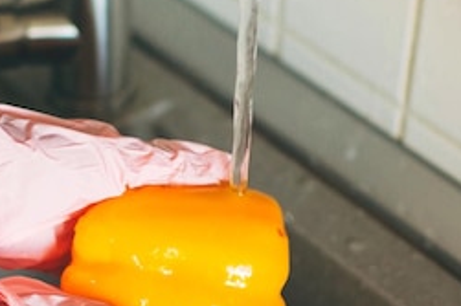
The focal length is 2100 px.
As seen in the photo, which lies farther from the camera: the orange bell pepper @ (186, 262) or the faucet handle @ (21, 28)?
The faucet handle.
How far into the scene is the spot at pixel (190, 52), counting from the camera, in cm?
128.5 centimetres.
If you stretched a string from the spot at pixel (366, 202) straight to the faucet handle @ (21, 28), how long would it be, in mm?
226 millimetres.
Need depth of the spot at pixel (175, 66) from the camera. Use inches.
50.4 inches.
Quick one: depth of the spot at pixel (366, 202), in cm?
117.9 centimetres.
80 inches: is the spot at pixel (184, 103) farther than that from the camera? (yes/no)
No.
